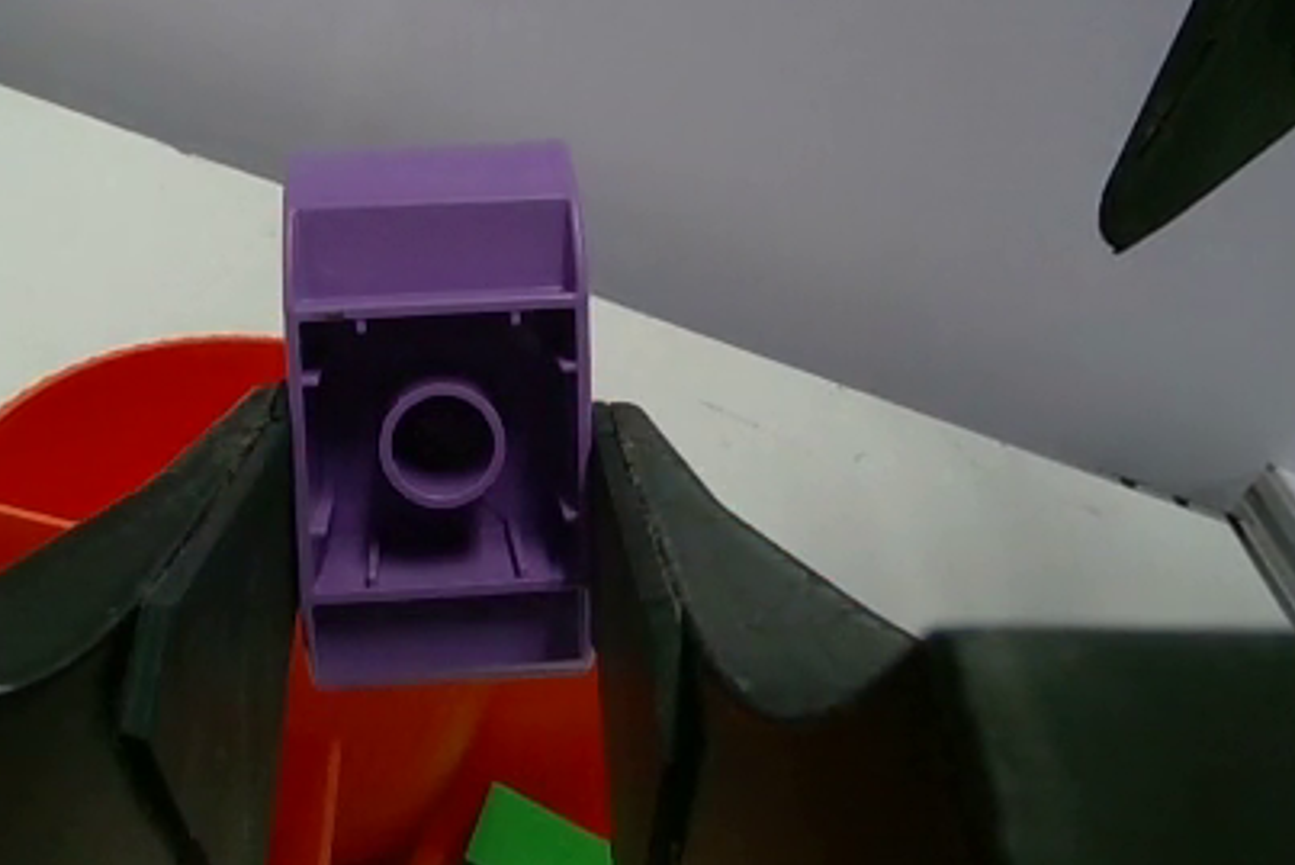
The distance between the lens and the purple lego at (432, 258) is 129 millimeters.
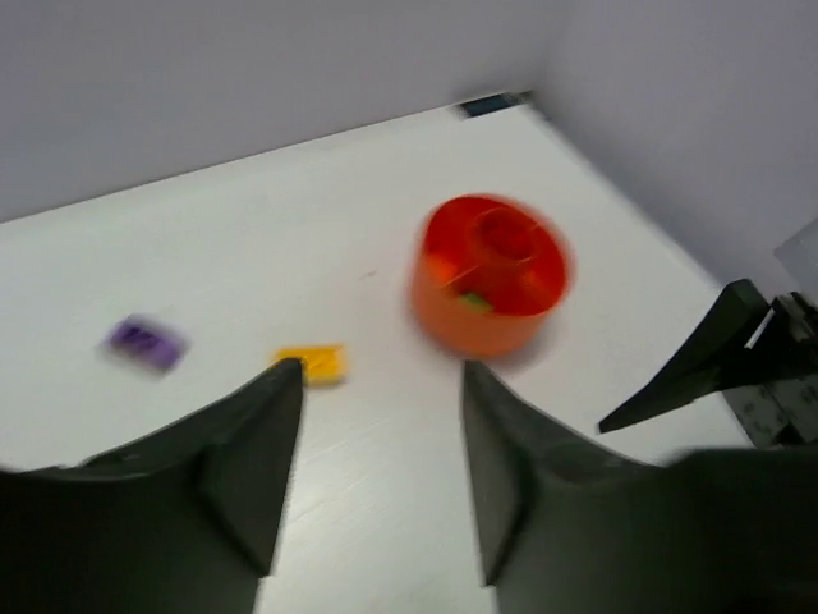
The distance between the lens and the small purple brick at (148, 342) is 439 millimeters.
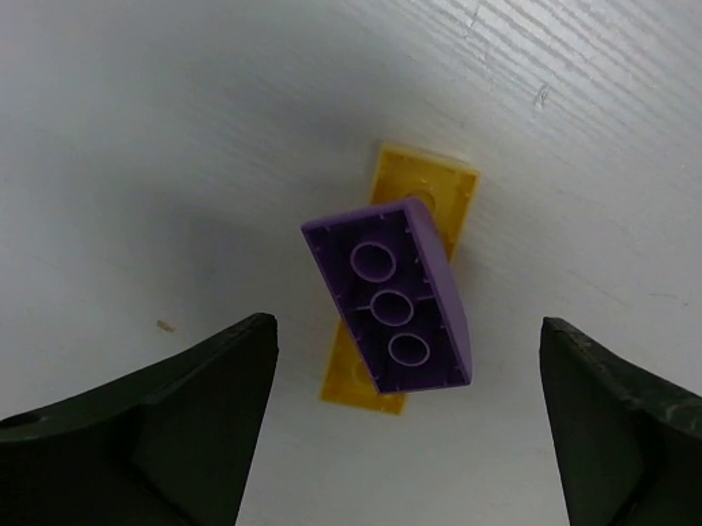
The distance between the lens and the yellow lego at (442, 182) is 175 millimeters.
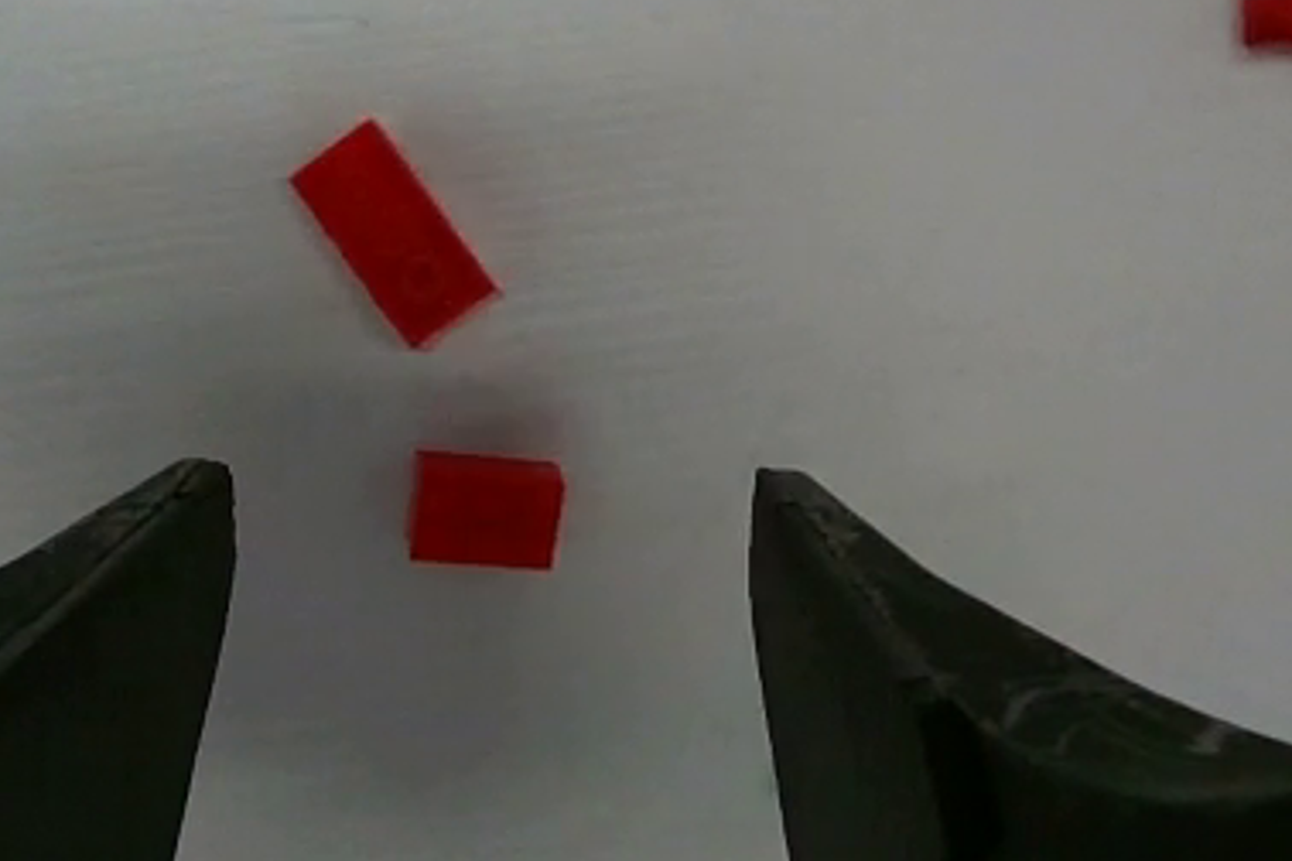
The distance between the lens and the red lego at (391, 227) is 202 millimeters.
